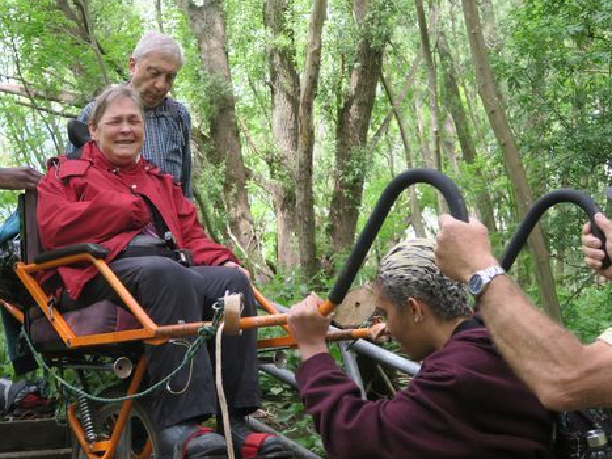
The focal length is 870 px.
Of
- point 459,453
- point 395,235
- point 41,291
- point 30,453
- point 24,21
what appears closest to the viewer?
point 459,453

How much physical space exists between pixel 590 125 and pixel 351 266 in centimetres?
822

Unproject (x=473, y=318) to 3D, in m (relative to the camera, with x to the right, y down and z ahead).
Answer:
(0.47, 0.25, 2.48)

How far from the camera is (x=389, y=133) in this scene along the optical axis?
25.4 m

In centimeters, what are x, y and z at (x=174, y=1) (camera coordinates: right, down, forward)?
(-190, -330, 1245)

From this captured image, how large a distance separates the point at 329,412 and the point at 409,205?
1983cm

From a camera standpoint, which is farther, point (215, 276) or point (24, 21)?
point (24, 21)

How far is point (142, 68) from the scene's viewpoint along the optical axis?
457cm

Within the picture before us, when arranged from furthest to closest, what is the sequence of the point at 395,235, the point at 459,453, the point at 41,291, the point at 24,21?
1. the point at 395,235
2. the point at 24,21
3. the point at 41,291
4. the point at 459,453

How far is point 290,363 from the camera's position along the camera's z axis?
519 cm

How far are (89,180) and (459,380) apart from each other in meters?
2.24

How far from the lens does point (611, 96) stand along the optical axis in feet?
31.8

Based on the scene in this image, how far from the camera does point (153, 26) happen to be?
488 inches

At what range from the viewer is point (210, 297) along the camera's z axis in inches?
147

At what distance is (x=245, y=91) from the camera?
60.8ft

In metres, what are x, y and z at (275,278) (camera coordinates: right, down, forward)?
(-0.25, 0.41, 7.24)

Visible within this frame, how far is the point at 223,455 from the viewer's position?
10.2 ft

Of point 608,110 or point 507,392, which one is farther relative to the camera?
point 608,110

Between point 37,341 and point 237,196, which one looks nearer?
point 37,341

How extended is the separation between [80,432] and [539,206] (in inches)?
92.8

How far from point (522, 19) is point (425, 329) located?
10.2 metres

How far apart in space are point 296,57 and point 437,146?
2990 millimetres

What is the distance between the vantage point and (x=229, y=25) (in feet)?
45.3
